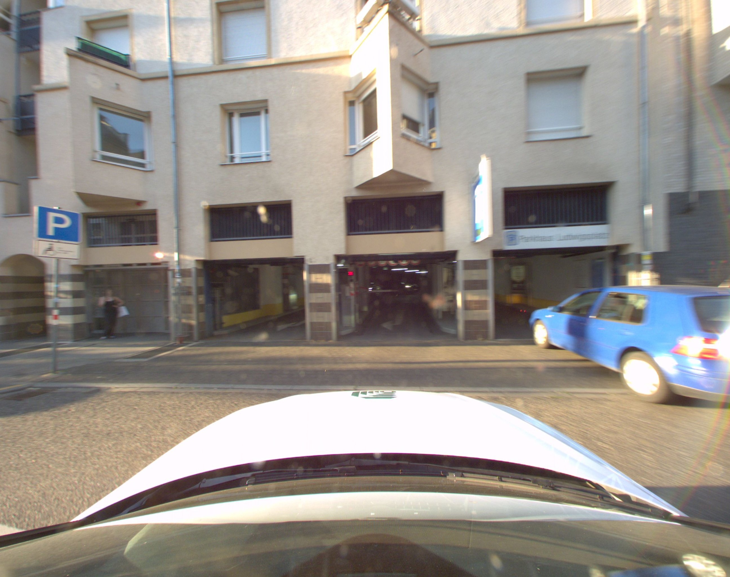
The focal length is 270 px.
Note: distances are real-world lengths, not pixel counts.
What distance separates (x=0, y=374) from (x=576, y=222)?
13.0 meters

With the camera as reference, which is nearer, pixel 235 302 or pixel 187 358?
pixel 187 358

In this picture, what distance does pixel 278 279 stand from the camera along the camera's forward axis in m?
12.8

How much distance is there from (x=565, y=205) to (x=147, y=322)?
1336cm

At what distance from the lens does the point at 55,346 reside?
7.74 metres

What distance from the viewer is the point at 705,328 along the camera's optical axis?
293 centimetres

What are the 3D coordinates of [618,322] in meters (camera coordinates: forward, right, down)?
(3.91, 3.56, 0.50)

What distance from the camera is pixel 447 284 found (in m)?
10.1

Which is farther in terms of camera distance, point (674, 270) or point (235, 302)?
point (235, 302)

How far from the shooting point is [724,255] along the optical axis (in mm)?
6289

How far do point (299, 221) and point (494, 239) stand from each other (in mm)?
5085

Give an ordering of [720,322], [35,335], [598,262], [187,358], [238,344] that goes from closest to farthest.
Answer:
[720,322], [187,358], [238,344], [598,262], [35,335]

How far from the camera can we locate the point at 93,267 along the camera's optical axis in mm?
9680

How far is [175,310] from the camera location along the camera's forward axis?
9.37 m

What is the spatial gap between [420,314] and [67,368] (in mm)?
10433

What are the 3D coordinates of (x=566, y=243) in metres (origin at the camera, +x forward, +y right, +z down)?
(6.82, 4.91, -1.06)

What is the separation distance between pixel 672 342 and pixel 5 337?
51.8ft

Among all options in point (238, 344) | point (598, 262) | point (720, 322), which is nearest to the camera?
point (720, 322)

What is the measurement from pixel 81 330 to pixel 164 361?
4.92m

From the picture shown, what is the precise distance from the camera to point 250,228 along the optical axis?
9.24 m

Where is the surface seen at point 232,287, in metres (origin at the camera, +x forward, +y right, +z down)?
(12.09, -6.09, 0.03)

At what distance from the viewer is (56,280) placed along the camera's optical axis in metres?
8.15

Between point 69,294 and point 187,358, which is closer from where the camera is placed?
point 187,358
